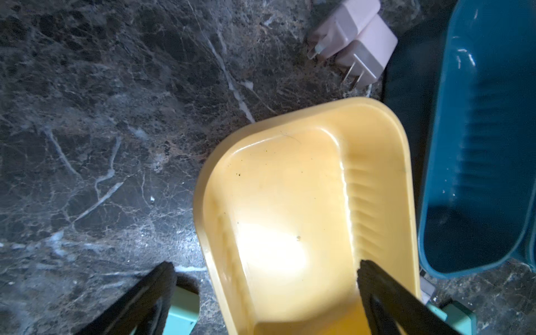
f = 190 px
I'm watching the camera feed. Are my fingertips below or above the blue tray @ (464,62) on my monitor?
Below.
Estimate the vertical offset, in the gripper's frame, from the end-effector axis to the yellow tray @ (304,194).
Down 2.7 centimeters.
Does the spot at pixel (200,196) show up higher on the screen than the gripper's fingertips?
Yes.
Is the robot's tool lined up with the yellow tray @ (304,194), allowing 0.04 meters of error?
No.
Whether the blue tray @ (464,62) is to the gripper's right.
Yes.
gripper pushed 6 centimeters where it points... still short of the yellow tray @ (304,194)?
Yes.
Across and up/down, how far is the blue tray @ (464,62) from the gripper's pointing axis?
Right 24.6 centimeters; up 8.8 centimeters.
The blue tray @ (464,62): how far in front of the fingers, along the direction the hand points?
~19.5 centimeters.
